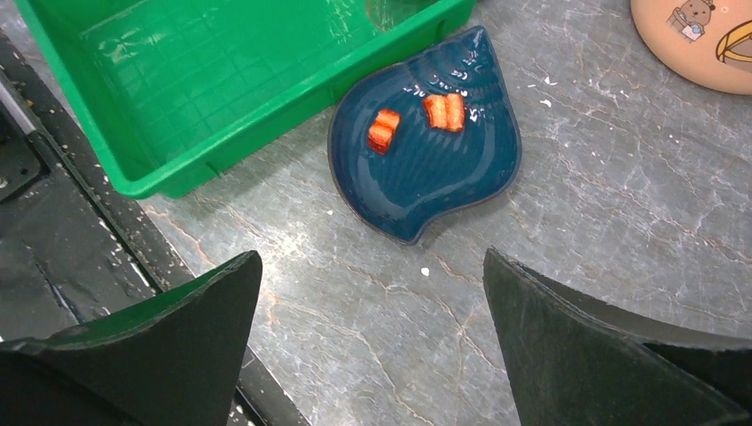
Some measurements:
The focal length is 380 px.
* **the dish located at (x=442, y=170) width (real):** 17 centimetres
